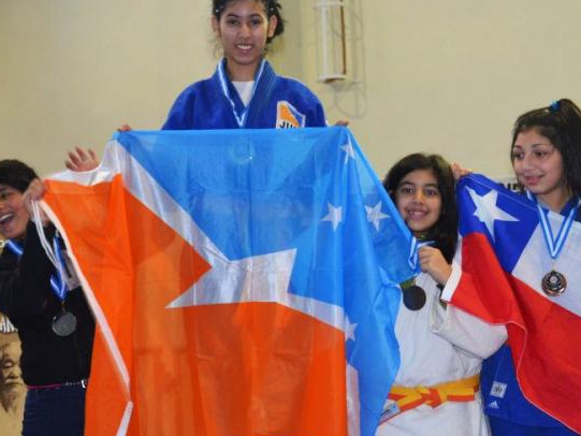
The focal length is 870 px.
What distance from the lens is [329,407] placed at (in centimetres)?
243

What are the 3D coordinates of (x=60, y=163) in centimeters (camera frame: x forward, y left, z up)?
(635, 166, 39)

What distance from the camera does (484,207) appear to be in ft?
9.22

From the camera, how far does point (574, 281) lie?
2737 millimetres

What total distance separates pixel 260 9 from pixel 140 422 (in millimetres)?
1416

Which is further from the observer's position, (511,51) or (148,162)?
(511,51)

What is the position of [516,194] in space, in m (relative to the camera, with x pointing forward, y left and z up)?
(2.82, -0.73, 0.08)

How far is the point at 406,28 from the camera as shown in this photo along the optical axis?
5565 mm

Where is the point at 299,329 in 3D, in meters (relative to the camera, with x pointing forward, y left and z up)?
(2.52, -0.03, -0.32)

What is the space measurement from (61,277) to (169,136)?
1.78 feet

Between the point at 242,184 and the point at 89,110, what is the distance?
388cm

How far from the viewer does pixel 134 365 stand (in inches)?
97.5

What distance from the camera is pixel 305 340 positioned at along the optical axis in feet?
8.27

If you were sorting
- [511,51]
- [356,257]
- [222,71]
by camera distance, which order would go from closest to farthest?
[356,257] → [222,71] → [511,51]

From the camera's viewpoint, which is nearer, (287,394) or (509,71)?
(287,394)

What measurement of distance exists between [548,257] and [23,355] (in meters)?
1.72

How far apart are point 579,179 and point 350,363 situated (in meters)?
0.95

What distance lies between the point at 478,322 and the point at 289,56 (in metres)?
3.51

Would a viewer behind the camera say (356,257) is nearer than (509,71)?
Yes

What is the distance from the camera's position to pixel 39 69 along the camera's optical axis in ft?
21.0

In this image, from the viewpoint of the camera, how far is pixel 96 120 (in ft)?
20.3

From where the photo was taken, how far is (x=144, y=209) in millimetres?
2576

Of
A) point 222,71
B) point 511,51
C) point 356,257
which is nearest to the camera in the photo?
point 356,257
